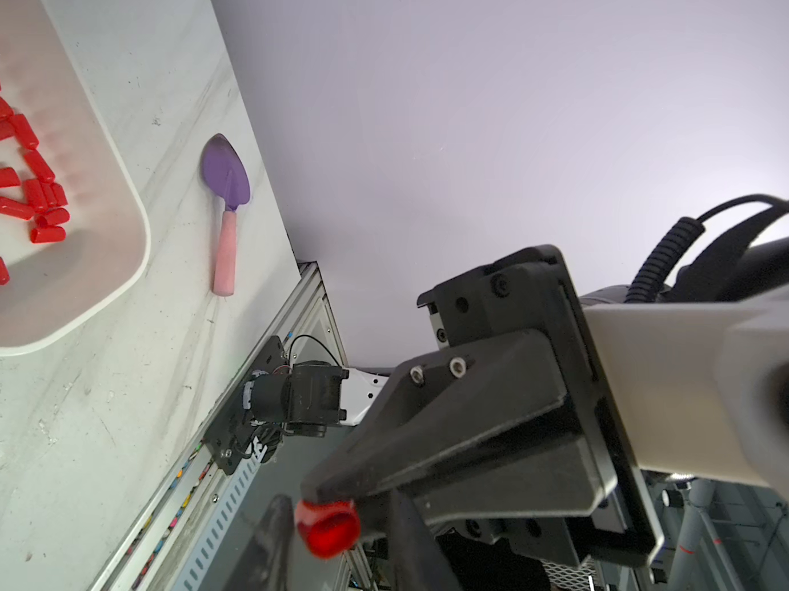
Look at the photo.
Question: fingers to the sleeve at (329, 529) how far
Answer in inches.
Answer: about 0.2 in

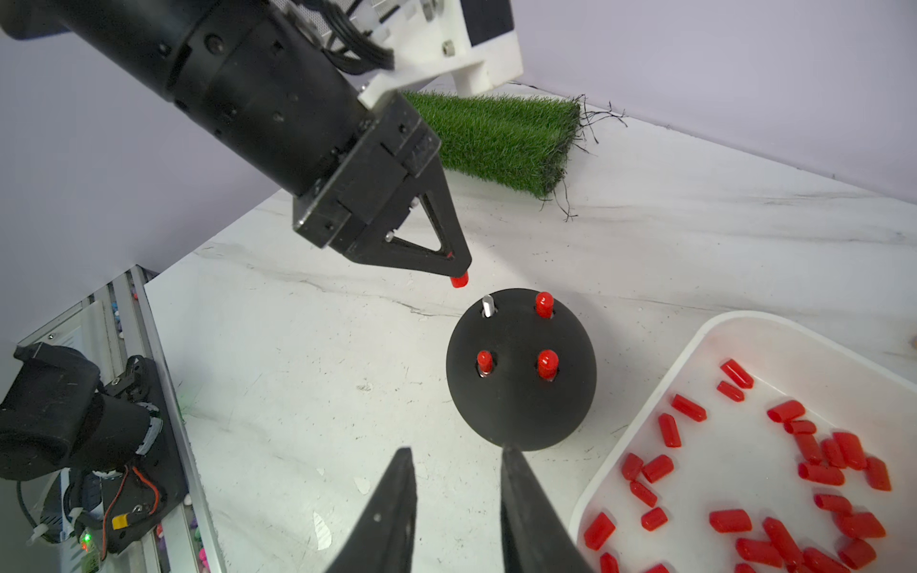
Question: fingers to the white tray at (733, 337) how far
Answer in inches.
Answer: about 11.3 in

